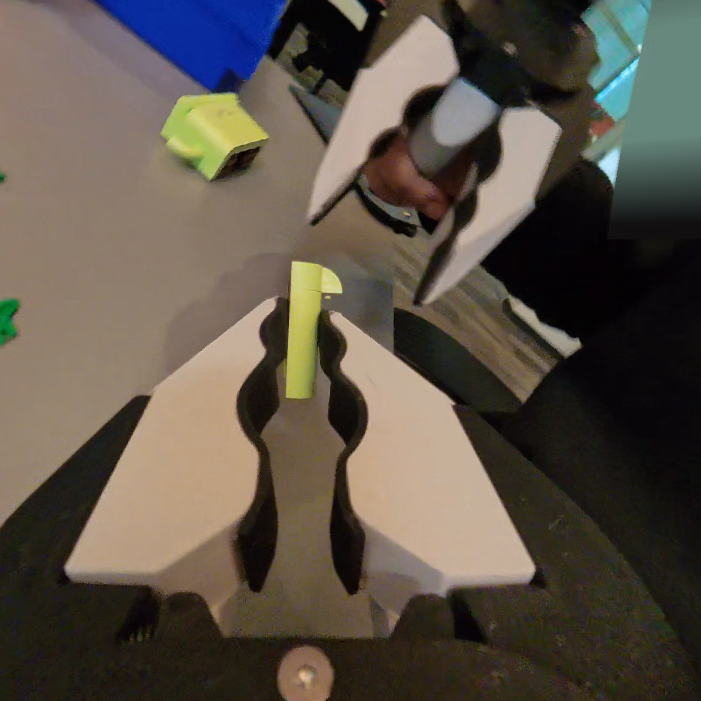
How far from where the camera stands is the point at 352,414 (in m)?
0.100

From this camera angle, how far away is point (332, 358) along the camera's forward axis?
125 millimetres

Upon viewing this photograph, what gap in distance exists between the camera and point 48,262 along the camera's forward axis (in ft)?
0.569

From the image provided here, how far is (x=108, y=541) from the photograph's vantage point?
65mm

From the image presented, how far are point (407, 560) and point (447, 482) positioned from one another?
0.016 m

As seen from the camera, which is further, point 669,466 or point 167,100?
point 167,100

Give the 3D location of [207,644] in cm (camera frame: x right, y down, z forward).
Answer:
(-1.6, 3.3, 5.2)

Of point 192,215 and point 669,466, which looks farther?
point 192,215

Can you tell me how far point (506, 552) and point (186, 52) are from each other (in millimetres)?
403

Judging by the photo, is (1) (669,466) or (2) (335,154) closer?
(2) (335,154)

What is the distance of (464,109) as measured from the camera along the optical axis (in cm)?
22.4

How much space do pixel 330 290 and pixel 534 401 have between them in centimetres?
20.5

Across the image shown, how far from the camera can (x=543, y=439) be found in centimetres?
27.2

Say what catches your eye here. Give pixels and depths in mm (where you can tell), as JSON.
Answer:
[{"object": "lime block", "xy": [213, 134], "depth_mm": 276}, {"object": "lime-yellow lego assembly", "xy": [300, 341]}]

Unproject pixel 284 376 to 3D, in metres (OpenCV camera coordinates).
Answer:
(-0.029, 0.011, 0.203)

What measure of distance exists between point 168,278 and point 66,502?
0.161 m

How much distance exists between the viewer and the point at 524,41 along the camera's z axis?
0.680 ft

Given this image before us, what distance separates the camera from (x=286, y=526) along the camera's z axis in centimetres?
17.9
